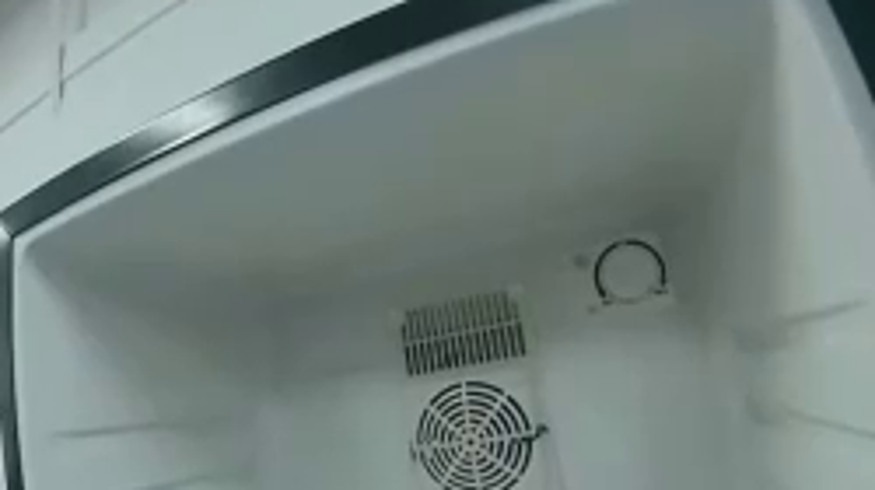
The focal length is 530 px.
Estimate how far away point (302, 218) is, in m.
0.28
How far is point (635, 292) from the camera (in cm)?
32.2
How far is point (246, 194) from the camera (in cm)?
24.4
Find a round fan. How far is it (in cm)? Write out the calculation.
Position in the image: (481, 435)
Opposite edges: (434, 399), (516, 481)
Apparent size = sqrt((516 - 434)^2 + (481 - 399)^2) = 116 px
Physical size ≈ 7.8 cm
Depth = focal length * physical size / apparent size = 530 * 7.8 / 116 = 35.6 cm
